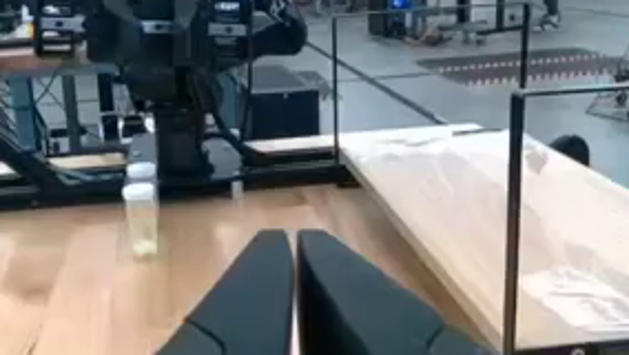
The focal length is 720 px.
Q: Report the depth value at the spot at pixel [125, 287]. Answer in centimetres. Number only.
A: 55.7
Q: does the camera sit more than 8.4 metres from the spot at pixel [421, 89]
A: no
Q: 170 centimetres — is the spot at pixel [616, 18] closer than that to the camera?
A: no
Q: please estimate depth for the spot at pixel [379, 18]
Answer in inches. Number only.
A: 169.2
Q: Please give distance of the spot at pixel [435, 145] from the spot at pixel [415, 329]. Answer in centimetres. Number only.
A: 68.3
